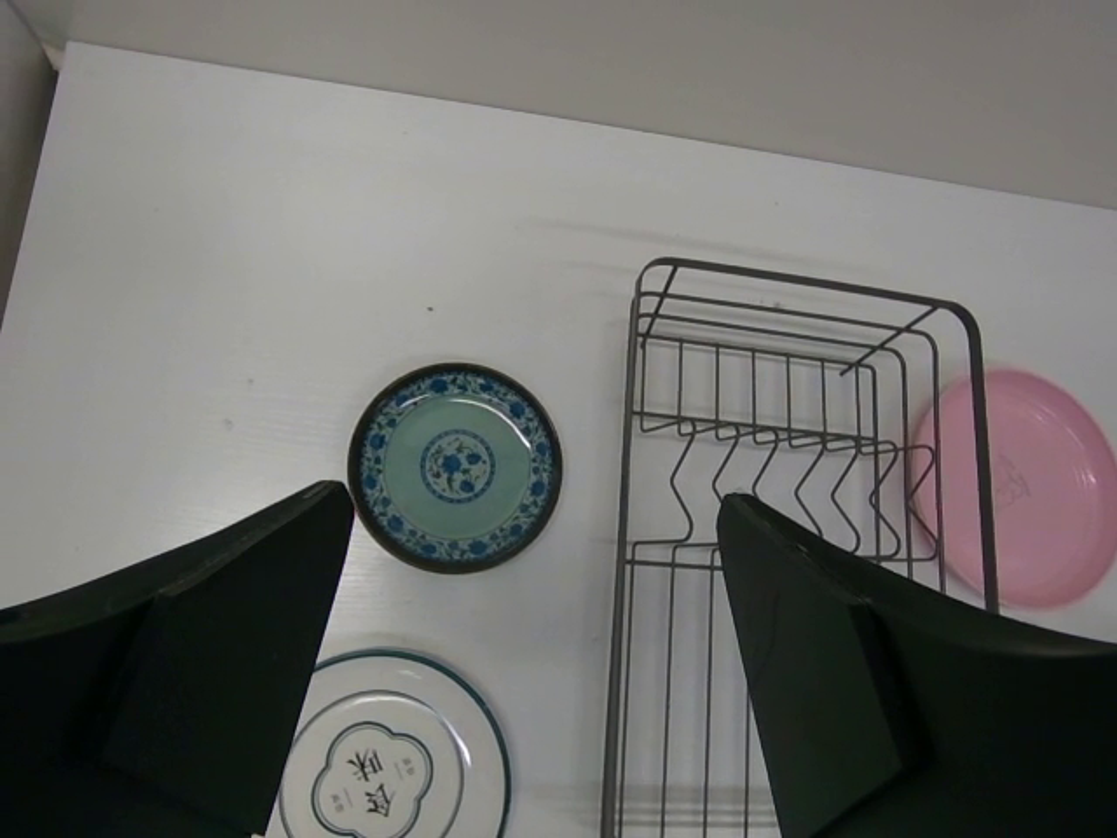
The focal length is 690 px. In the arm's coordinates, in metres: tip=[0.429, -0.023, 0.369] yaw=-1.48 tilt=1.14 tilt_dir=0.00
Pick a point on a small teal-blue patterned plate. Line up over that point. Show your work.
Small teal-blue patterned plate: at (456, 458)
Spot straight below the gripper: (455, 566)
Error right in the picture ≈ -0.003 m
Error up in the picture ≈ 0.079 m
Picture right, in the arm's axes = (cos(yaw), sin(yaw)) = (cos(-1.48), sin(-1.48)) = (0.091, -0.996)
Picture up, in the arm's axes = (-sin(yaw), cos(yaw)) = (0.996, 0.091)
Move = error right · picture right + error up · picture up = -0.003 · (0.091, -0.996) + 0.079 · (0.996, 0.091) = (0.078, 0.010) m
Goal = tip + move = (0.429, -0.023) + (0.078, 0.010) = (0.507, -0.013) m
Distance to move = √(0.078² + 0.010²) = 0.079 m
Lined up to begin with (within 0.02 m)? 0.079 ≥ 0.02, so no
